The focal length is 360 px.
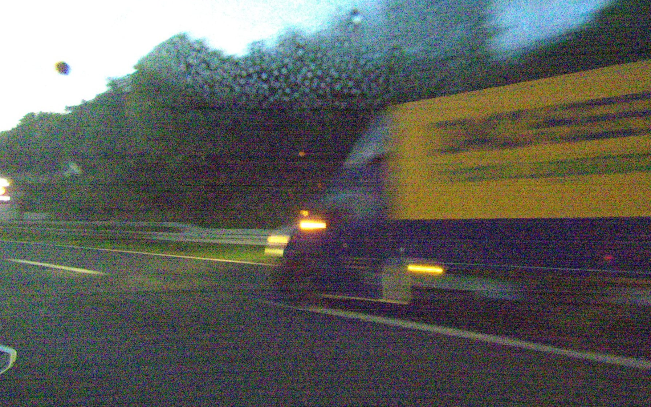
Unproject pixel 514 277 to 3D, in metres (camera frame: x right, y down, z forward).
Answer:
(2.44, 0.92, 4.54)

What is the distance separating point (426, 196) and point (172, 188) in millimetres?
23878

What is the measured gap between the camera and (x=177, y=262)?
11520 mm

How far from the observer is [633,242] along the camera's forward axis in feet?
11.7

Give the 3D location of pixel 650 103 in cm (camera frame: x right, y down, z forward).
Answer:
(325, -96, 353)

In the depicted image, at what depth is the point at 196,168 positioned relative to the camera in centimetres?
2253

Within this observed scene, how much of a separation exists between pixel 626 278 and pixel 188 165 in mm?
22683

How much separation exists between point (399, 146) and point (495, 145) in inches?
49.9

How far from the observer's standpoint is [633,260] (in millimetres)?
3530

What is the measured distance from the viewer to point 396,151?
508 cm

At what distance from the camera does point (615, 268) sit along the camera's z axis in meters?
3.62

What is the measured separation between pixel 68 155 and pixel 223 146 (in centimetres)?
2282

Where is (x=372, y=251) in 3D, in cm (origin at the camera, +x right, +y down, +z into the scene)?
(68, 66, 508)

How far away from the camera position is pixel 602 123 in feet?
12.3

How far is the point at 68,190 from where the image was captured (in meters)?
30.0

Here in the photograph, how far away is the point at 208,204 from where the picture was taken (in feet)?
74.0

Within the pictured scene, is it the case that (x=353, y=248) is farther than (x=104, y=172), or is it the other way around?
(x=104, y=172)

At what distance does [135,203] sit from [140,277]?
19.6 metres

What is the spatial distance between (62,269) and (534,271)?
37.1 feet

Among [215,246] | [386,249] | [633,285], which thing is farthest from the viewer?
[215,246]

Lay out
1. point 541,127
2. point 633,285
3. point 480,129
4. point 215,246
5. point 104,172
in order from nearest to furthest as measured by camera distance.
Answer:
point 633,285, point 541,127, point 480,129, point 215,246, point 104,172

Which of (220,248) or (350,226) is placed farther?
(220,248)

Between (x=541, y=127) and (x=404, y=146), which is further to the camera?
(x=404, y=146)
